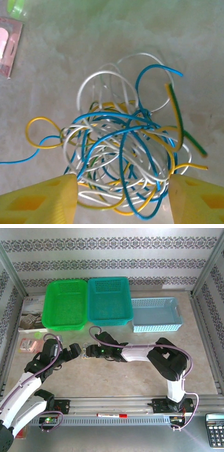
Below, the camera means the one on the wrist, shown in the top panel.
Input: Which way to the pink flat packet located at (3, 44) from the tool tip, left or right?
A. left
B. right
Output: A
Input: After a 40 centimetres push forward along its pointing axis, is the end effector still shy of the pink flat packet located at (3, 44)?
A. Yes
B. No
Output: B
